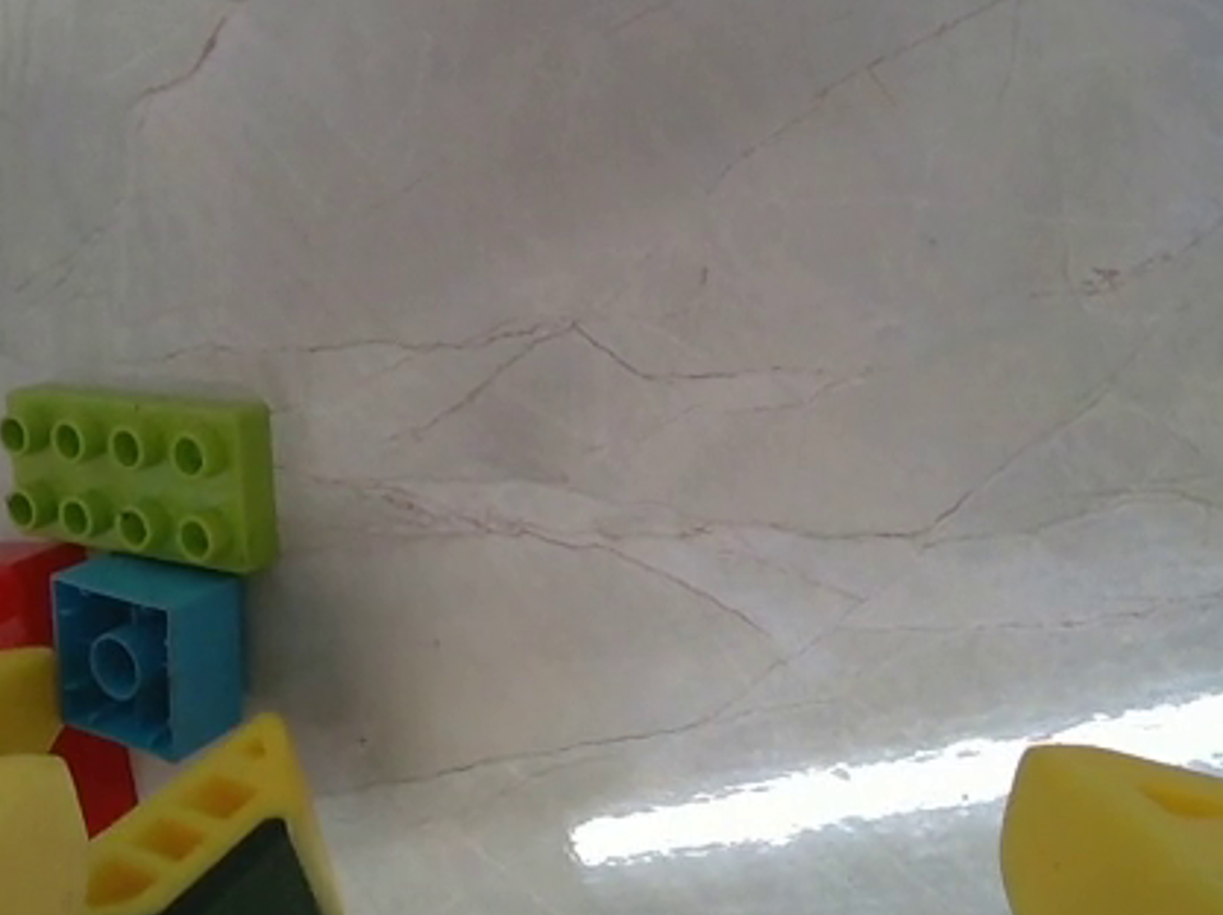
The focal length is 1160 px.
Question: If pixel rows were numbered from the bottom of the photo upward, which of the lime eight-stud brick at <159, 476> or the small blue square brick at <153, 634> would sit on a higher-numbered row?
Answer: the lime eight-stud brick

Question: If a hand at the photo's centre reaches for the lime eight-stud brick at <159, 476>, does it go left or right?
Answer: left

